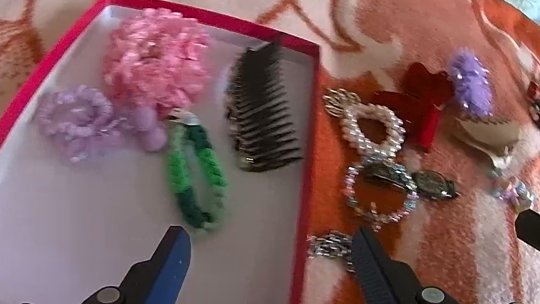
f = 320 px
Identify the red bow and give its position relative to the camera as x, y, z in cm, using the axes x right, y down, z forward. (15.6, -5.0, 29.6)
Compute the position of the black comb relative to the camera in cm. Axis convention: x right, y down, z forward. (-0.5, -2.3, 22.4)
